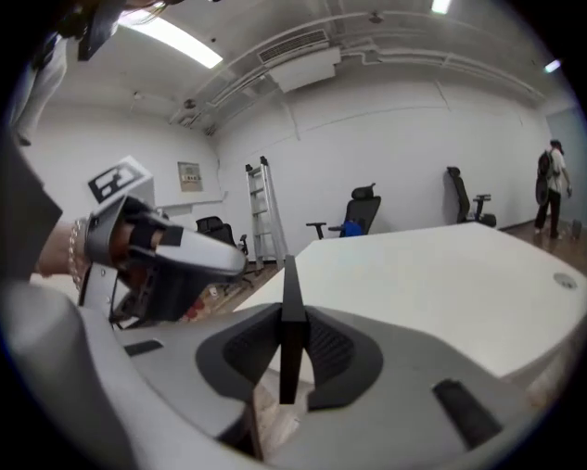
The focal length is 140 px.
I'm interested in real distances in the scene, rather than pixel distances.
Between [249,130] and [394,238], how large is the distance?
2980 millimetres

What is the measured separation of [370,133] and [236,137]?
246.2 centimetres

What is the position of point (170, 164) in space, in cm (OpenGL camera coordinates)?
(-204.9, 116.2, -170.9)

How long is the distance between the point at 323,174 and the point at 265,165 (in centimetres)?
99.5

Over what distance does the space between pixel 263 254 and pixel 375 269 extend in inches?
89.61

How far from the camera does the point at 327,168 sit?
6.568ft

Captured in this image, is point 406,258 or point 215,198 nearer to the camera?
point 406,258

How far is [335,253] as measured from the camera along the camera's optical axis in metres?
0.502

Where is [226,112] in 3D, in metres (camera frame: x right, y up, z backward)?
(-1.361, 2.487, -2.116)

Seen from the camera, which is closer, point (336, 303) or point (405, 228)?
point (336, 303)

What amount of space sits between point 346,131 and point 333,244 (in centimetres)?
210.2

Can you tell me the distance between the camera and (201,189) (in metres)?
2.310

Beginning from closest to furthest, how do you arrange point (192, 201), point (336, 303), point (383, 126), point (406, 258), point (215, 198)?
point (336, 303)
point (406, 258)
point (383, 126)
point (192, 201)
point (215, 198)

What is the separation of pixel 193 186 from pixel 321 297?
282.7 cm

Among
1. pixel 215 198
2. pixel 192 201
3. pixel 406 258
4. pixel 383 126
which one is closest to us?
pixel 406 258

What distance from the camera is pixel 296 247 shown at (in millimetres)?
2476

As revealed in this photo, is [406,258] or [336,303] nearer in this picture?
[336,303]

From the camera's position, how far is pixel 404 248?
38.4 centimetres

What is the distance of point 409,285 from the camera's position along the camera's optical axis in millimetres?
233

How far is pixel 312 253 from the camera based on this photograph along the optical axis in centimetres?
55.2

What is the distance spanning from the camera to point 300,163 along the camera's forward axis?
211.7cm

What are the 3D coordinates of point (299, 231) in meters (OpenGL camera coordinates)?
(0.111, 0.064, -2.382)

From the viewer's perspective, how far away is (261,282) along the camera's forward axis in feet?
6.796
